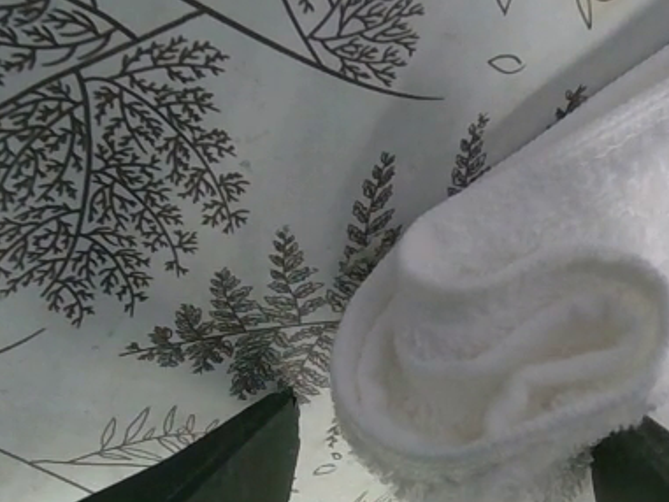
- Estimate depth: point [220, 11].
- 4.1 inches
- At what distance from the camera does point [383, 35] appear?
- 4.5 inches
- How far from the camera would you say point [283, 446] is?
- 5.6 inches
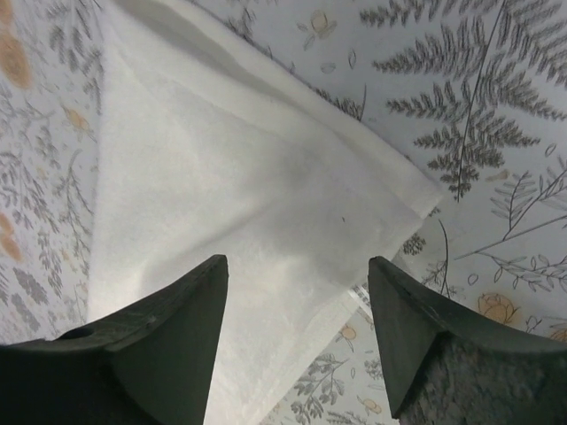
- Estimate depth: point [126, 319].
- 3.4 inches
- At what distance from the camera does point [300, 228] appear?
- 8.7 inches
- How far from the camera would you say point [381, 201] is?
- 7.4 inches
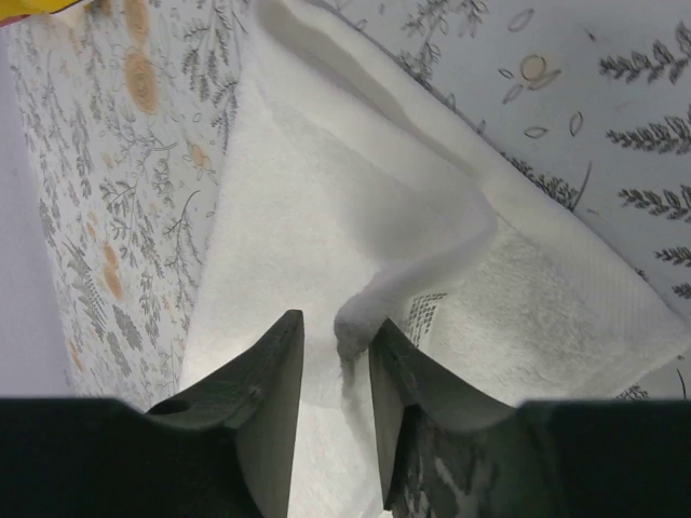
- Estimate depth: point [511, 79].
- 5.9 inches
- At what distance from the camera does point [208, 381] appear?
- 3.4 inches
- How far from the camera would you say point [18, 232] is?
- 24.0 inches
